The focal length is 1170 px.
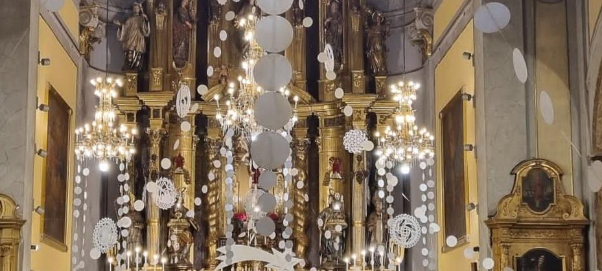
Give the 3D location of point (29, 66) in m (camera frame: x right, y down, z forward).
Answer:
(-3.78, -0.96, 16.31)

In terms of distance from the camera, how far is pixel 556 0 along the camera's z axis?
16.7 meters

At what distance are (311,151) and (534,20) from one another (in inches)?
250

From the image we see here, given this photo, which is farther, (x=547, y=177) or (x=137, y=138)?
(x=137, y=138)

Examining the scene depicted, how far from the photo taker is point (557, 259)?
16.0 m

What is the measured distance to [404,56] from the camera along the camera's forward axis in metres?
22.6

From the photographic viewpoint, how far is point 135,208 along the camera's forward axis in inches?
814

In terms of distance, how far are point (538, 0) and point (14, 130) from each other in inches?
299

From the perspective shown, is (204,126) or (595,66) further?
(204,126)

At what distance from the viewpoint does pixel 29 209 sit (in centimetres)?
1638

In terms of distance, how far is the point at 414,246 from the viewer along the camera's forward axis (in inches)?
837

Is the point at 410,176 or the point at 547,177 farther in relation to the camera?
the point at 410,176

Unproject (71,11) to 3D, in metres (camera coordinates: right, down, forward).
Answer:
(-3.96, -2.15, 20.27)

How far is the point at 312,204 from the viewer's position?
21.6m

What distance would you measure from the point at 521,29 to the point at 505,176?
2117 mm

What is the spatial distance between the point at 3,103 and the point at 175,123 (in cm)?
584

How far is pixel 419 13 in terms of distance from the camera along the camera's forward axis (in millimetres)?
21251

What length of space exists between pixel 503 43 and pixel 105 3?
875cm

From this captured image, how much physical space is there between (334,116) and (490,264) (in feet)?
21.0

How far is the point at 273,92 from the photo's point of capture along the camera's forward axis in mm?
8746

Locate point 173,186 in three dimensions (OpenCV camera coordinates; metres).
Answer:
(-1.95, 0.78, 17.86)
